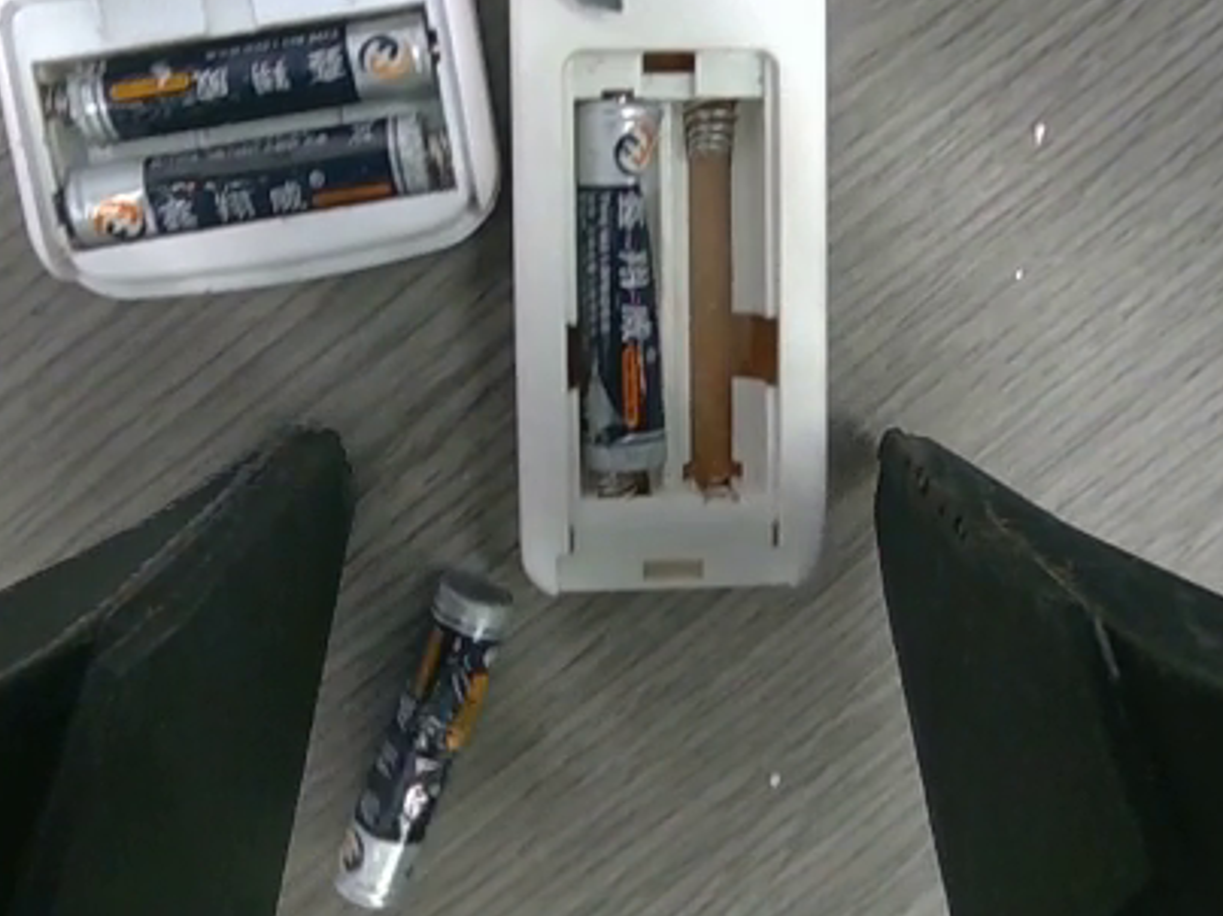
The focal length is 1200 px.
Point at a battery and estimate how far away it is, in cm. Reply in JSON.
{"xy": [435, 717], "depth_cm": 15.0}
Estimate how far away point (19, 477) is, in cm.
15.1
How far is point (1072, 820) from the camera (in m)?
0.09
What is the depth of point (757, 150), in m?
0.13
